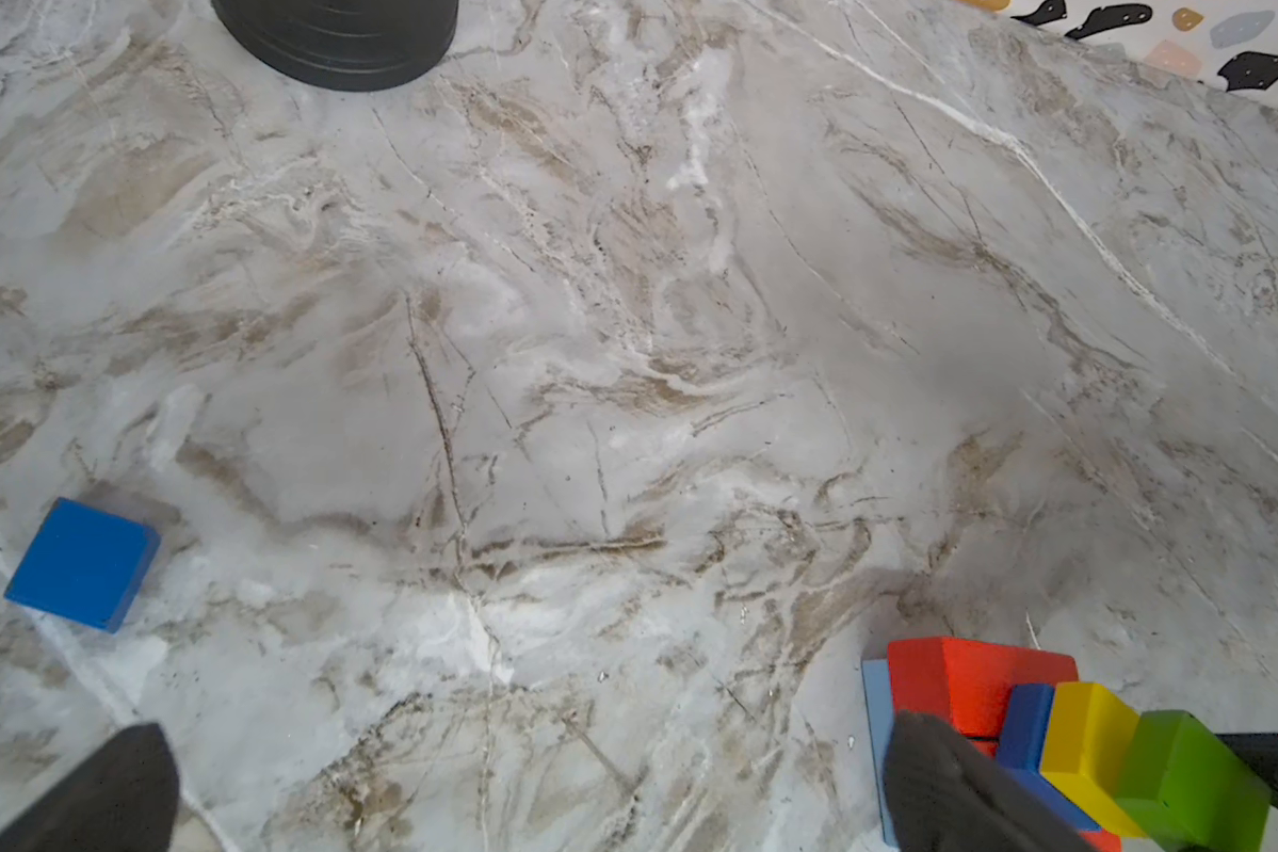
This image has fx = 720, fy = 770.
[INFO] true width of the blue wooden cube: 1.3 inches
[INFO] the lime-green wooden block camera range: 7.9 inches
